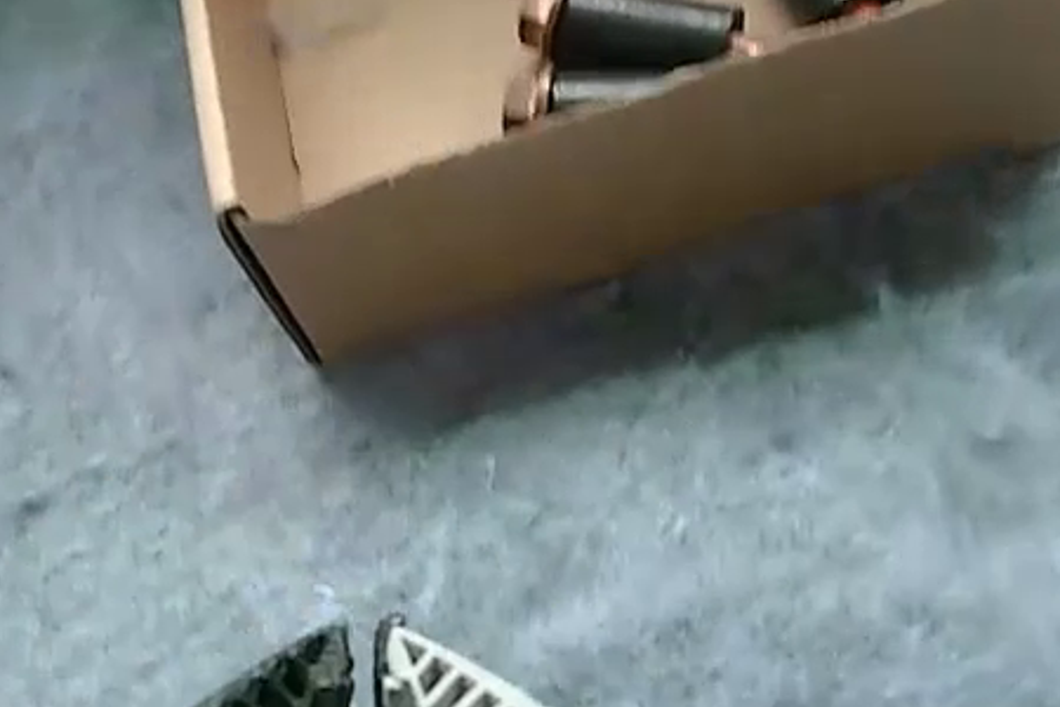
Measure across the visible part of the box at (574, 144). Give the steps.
Physical span ≈ 15.2 cm
Opposite edges: (201, 144), (1049, 144)
Span in pixels = 1049 - 201 = 848 px
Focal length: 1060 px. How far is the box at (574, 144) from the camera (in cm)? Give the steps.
Distance = focal length × physical span / span in pixels = 1060 × 15.2 / 848 = 19.0 cm
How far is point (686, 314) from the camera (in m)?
0.198
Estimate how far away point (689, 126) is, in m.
0.173
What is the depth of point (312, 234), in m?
0.178
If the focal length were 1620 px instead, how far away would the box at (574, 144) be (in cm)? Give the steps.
Distance = focal length × physical span / span in pixels = 1620 × 15.2 / 848 = 29.0 cm
